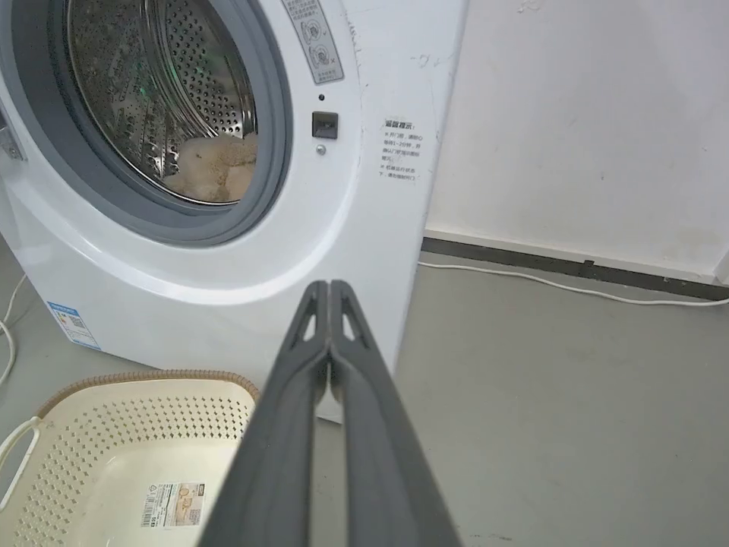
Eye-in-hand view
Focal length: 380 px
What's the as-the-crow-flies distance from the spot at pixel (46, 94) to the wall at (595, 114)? I get 868 mm.
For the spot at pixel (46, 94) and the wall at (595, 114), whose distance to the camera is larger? The wall at (595, 114) sits farther back.
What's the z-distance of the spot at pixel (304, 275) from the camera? The spot at pixel (304, 275) sits about 399 mm away.
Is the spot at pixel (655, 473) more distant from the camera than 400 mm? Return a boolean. True
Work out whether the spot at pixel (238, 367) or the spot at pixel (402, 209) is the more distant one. The spot at pixel (238, 367), it's more distant.
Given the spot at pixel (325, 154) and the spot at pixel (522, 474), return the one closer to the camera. I'd say the spot at pixel (325, 154).
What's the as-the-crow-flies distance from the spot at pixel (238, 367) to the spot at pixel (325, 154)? They're about 363 mm apart.
